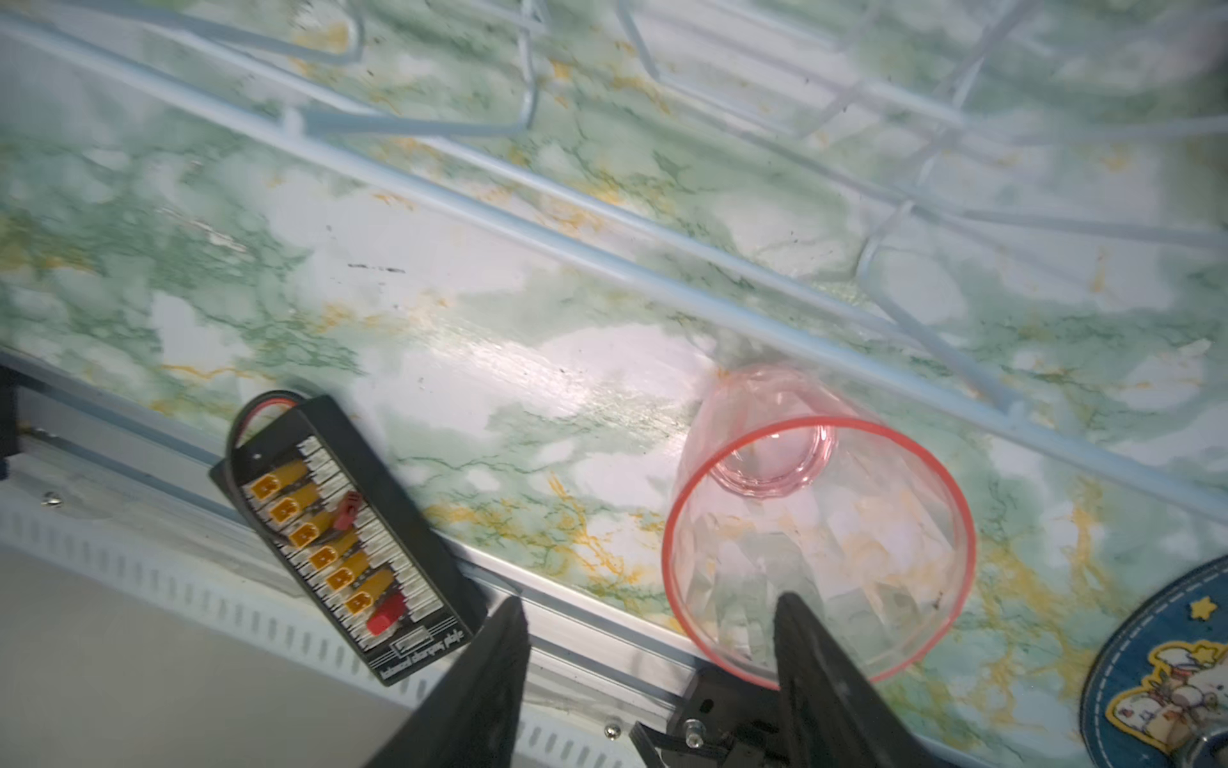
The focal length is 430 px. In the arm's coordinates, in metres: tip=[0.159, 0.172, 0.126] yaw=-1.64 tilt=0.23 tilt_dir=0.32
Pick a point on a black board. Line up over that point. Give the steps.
Black board: pixel (339, 532)
Going straight down, the gripper lands at: (665, 419)
Gap right in the picture: about -0.162 m
Gap up in the picture: about -0.053 m
Picture right, in the arm's axes = (cos(yaw), sin(yaw)) = (cos(-1.64), sin(-1.64)) = (-0.069, -0.998)
Picture up, in the arm's axes = (-sin(yaw), cos(yaw)) = (0.998, -0.069)
Move = gap right * picture right + gap up * picture up = -0.162 * (-0.069, -0.998) + (-0.053) * (0.998, -0.069) = (-0.042, 0.165) m
New position = tip + move = (0.159, 0.172) + (-0.042, 0.165) = (0.117, 0.337) m
Length of the move = sqrt((-0.042)^2 + 0.165^2) = 0.170 m
Lined up already (within 0.02 m)? 0.170 >= 0.02, so no
